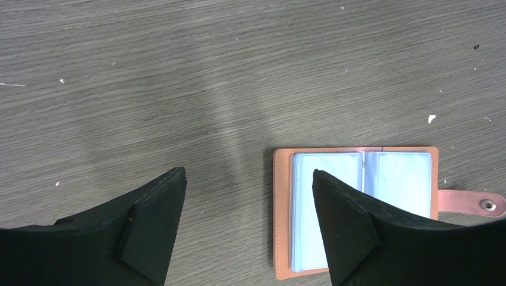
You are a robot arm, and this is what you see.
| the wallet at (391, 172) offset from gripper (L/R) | 4.9 in to the right. |
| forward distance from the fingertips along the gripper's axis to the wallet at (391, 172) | 1.7 in. |
